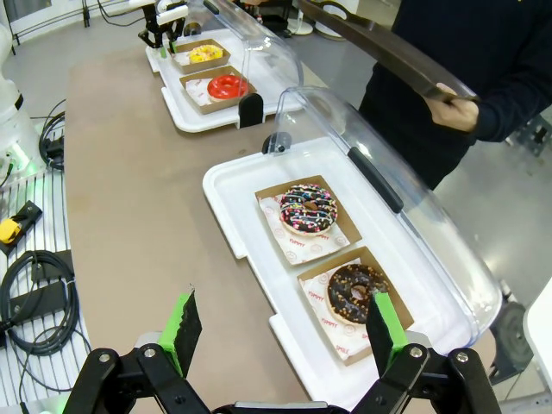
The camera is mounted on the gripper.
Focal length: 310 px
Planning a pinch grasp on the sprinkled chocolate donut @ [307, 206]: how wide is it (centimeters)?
9.1 cm.
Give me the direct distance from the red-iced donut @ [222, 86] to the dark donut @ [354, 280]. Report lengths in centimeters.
50.5 cm.
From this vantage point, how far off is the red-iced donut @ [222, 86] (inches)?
26.1 in.
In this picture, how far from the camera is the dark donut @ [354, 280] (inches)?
17.3 in.
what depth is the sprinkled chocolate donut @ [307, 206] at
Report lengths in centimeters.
49.6 cm.
